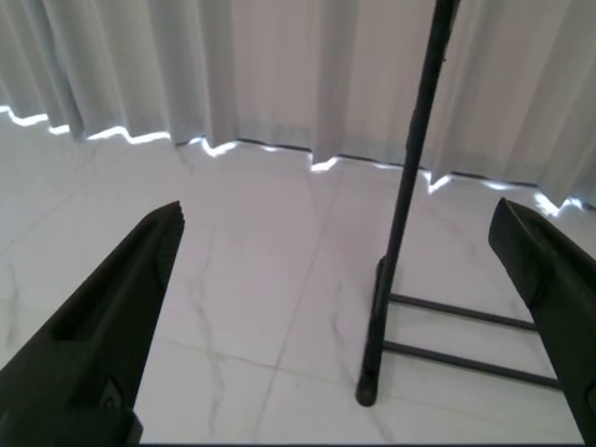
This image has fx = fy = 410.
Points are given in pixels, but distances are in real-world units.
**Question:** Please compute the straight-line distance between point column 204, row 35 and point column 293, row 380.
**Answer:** Close to 104.8 centimetres.

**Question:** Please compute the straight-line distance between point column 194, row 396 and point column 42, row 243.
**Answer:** Close to 65.6 centimetres.

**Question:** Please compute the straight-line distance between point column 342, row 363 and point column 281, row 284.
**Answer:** Close to 26.1 centimetres.

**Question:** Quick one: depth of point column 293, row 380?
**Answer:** Roughly 83.8 centimetres from the viewpoint.

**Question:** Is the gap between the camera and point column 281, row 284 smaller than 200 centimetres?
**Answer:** yes

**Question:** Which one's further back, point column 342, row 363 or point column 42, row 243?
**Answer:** It's point column 42, row 243.

